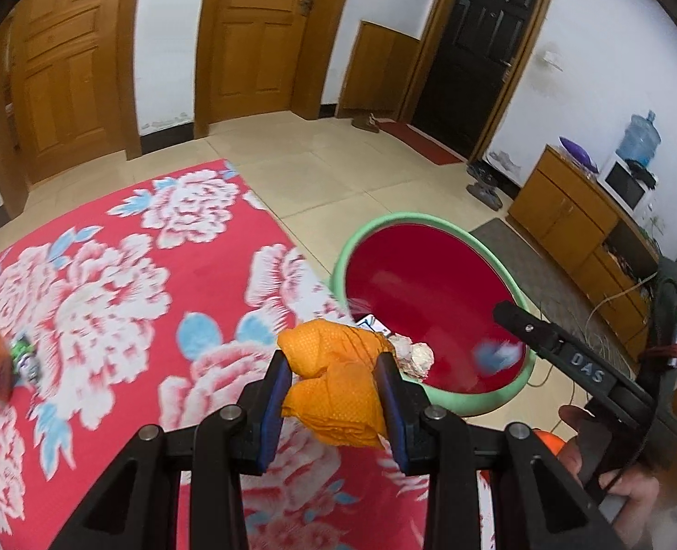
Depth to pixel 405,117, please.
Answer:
Approx. 95.3 in
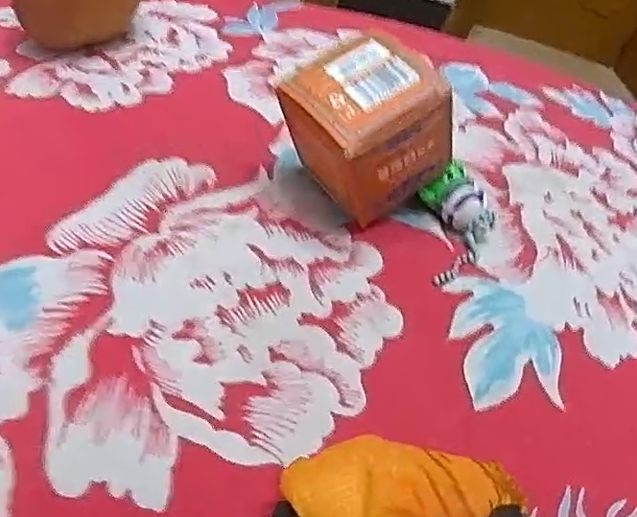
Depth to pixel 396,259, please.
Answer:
Approx. 8.5 in
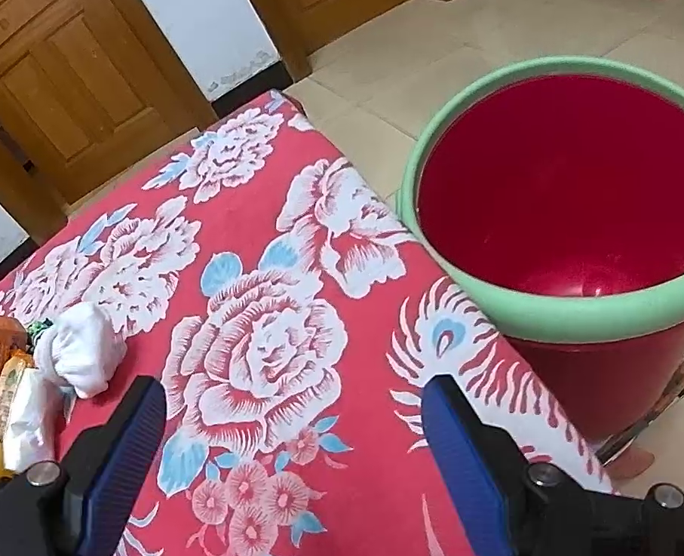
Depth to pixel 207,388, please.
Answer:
Approx. 9.2 in
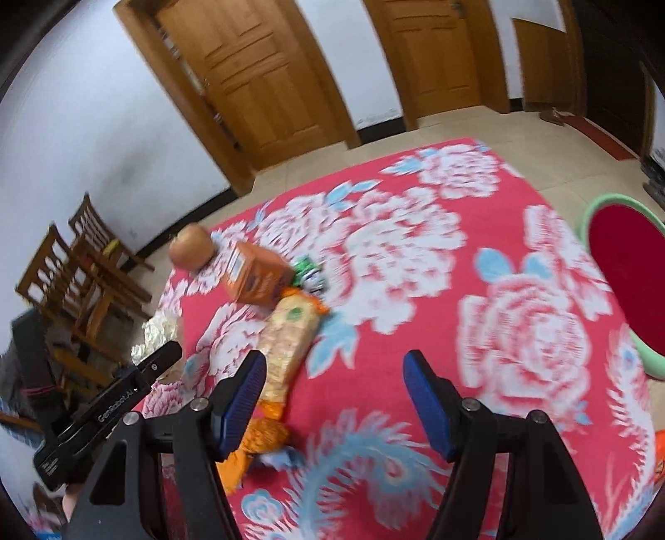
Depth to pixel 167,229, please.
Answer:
Approx. 72.8 in
